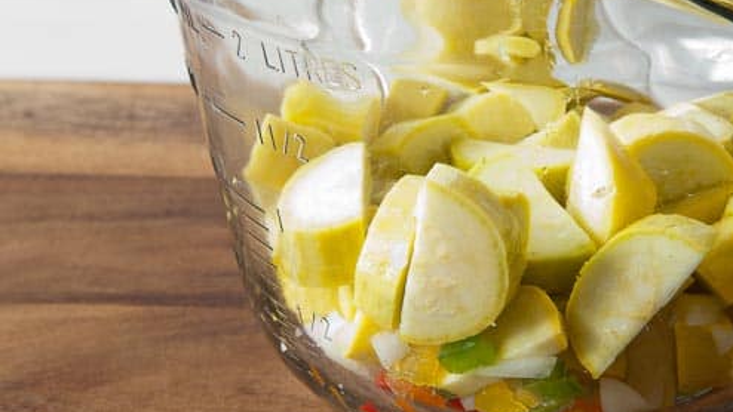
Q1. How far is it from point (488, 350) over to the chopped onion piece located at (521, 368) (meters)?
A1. 0.009 meters

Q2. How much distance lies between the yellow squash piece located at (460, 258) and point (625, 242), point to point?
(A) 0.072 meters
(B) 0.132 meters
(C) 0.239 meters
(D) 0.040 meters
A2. (D) 0.040 meters

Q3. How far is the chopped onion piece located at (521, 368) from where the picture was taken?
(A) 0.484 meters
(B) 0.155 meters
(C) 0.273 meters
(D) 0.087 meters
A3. (A) 0.484 meters

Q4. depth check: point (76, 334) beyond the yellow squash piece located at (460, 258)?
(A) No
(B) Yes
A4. (B) Yes

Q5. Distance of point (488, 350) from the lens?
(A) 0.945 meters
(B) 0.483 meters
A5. (B) 0.483 meters

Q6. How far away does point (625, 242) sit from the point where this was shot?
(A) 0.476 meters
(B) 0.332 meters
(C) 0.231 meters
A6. (A) 0.476 meters

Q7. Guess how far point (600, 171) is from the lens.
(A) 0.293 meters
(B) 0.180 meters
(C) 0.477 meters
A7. (C) 0.477 meters

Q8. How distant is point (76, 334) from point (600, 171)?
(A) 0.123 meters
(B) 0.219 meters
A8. (B) 0.219 meters

